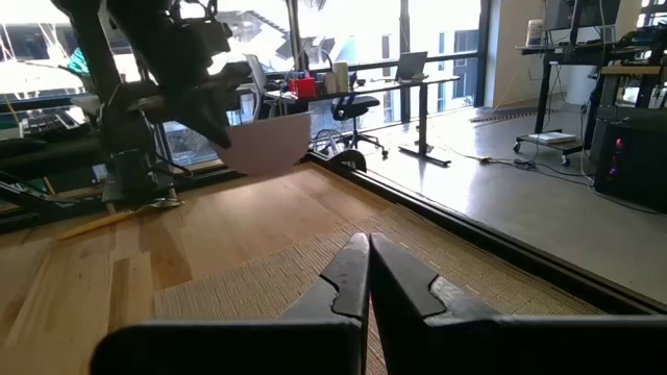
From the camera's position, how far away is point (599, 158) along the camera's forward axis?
265.6cm

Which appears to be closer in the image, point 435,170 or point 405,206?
point 405,206

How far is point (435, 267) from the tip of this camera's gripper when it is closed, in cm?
32.0

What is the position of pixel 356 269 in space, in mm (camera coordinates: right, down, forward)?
(4, 19, 78)

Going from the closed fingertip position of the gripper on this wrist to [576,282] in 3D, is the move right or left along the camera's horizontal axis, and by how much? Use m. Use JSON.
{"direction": "right", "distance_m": 0.230}

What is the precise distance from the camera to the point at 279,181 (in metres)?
0.719

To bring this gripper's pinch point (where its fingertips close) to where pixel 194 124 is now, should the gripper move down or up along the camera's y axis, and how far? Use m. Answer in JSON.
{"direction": "up", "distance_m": 0.092}

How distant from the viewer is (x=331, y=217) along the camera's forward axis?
0.543 metres

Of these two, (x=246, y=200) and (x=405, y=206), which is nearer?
(x=405, y=206)

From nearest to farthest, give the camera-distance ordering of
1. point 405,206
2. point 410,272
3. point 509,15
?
point 410,272 < point 405,206 < point 509,15

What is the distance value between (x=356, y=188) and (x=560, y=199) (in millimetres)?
2459

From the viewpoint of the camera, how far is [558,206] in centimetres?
240.8

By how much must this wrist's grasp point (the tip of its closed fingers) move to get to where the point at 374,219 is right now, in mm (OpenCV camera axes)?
(44, 30, 419)

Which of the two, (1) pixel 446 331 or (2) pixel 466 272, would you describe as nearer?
(1) pixel 446 331

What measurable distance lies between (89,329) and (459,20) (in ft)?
16.662

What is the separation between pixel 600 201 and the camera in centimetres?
243.0

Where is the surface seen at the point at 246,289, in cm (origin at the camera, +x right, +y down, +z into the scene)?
(-10.8, 11.7, 39.0)

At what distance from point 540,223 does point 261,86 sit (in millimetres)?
2451

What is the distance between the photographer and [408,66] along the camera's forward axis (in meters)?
3.000

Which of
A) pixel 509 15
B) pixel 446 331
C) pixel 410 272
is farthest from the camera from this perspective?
pixel 509 15

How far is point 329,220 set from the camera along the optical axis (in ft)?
1.760

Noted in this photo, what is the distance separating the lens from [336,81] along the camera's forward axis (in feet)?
7.977

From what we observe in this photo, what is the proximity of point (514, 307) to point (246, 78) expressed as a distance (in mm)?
406

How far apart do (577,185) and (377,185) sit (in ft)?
9.118

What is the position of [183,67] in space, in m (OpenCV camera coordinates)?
(-0.173, -0.134, 0.373)

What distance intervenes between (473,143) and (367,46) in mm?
1657

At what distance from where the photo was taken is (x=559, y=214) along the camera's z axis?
2.311 metres
